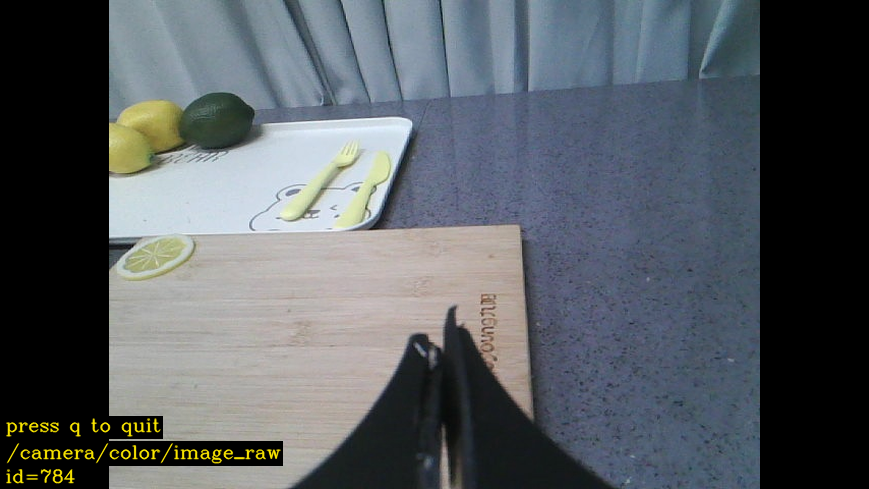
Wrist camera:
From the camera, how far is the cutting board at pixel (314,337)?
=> 31.7 cm
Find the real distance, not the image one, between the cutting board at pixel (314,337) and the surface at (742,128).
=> 49.4 cm
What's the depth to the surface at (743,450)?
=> 24.3 cm
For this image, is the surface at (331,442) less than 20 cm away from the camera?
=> no
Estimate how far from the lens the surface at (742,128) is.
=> 53.7 cm
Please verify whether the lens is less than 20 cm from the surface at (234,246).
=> no
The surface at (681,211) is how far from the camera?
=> 41.9 cm
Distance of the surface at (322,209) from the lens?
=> 48.0 cm
